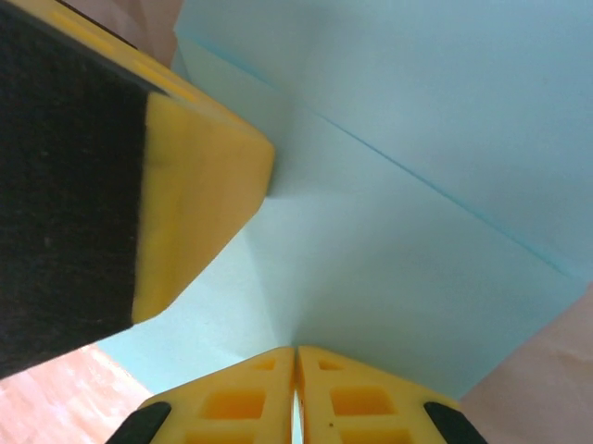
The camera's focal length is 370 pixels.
Pixel (221, 106) appears at a camera distance of 0.080 m.
The distance from the camera to pixel (454, 42) is 0.062 m.
Measured from the camera, pixel (545, 388) is 0.071 m away.
Between pixel (182, 301) and pixel (344, 366), the lens is nearest to pixel (344, 366).
